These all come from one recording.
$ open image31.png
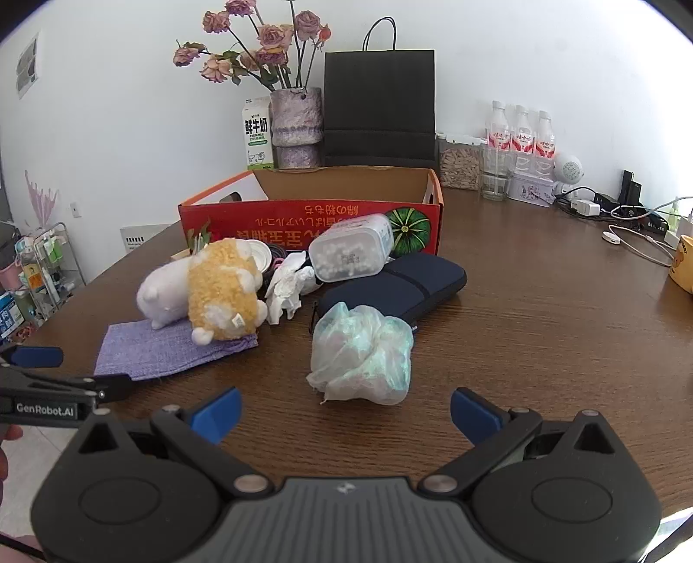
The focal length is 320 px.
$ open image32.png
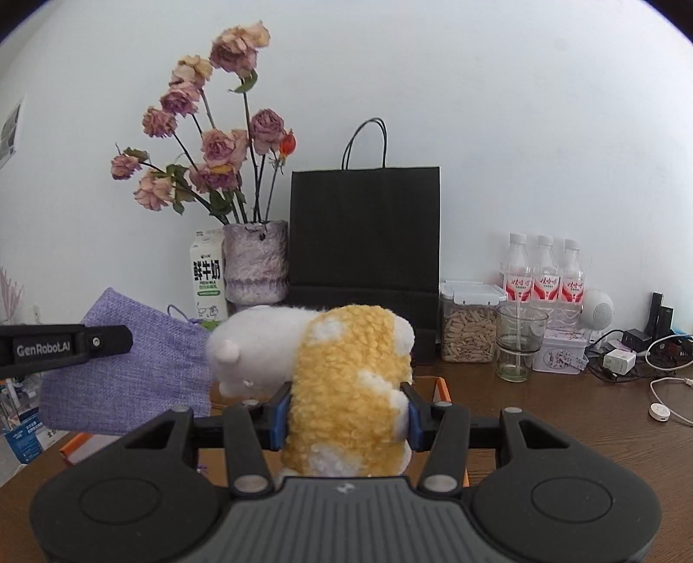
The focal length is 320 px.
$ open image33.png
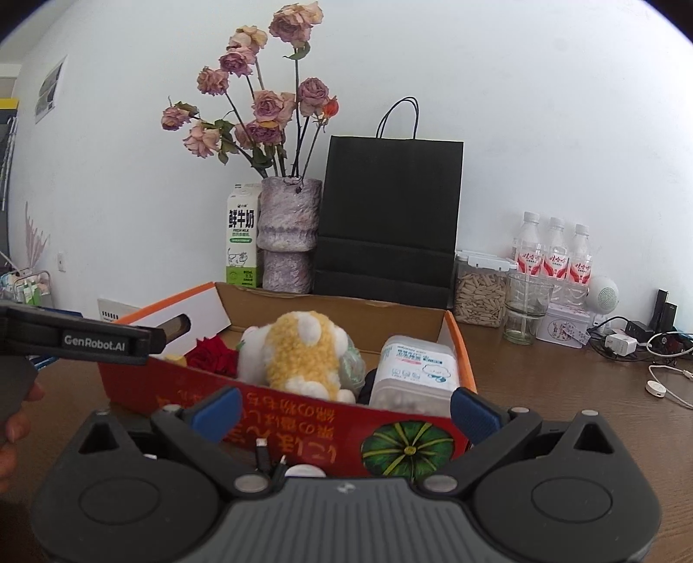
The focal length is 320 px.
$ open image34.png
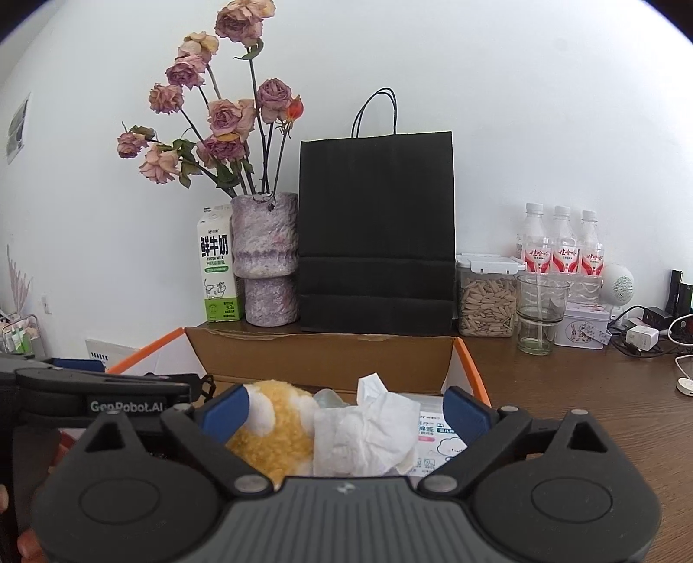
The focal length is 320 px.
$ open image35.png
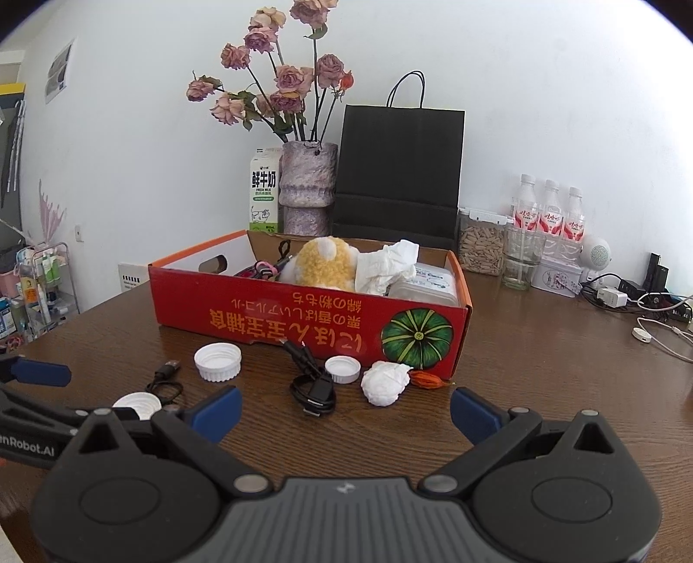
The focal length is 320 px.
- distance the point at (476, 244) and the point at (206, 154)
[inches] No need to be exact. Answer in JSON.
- {"value_in": 31}
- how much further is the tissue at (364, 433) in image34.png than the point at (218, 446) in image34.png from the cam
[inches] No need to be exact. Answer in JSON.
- {"value_in": 3}
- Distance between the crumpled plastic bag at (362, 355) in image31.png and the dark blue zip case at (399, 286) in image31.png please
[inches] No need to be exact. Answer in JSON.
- {"value_in": 4}
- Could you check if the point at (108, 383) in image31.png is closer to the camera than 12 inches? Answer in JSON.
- {"value": true}
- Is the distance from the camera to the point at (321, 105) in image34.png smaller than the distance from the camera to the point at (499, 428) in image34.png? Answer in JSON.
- {"value": false}
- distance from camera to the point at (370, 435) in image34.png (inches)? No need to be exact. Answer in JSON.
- {"value_in": 6}
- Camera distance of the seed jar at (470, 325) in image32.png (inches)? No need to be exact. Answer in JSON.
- {"value_in": 20}
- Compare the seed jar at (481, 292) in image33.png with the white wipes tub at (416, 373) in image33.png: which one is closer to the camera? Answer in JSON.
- {"value": "white wipes tub"}
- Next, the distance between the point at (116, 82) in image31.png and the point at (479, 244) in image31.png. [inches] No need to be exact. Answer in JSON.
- {"value_in": 53}
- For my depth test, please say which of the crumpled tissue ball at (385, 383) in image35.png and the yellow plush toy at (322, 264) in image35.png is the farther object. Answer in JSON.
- {"value": "yellow plush toy"}
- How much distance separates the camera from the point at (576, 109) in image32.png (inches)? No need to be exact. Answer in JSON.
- {"value_in": 18}
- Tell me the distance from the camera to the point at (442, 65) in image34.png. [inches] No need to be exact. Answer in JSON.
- {"value_in": 18}
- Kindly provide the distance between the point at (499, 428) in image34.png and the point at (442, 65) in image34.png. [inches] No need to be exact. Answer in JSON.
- {"value_in": 26}
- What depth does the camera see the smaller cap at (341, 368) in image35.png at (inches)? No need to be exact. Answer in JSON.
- {"value_in": 11}
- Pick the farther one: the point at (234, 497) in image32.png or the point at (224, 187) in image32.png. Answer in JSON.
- {"value": "point at (224, 187) in image32.png"}
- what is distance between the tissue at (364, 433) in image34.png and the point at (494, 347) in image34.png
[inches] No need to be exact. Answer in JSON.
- {"value_in": 15}
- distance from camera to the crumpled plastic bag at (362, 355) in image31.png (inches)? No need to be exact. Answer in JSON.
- {"value_in": 7}
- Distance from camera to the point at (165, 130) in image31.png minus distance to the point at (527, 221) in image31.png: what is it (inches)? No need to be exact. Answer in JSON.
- {"value_in": 13}
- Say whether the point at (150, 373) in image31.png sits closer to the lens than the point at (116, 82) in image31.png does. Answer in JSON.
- {"value": true}
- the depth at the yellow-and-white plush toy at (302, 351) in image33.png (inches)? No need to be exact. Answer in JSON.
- {"value_in": 9}
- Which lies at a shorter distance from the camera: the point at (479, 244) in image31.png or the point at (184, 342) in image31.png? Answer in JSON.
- {"value": "point at (184, 342) in image31.png"}
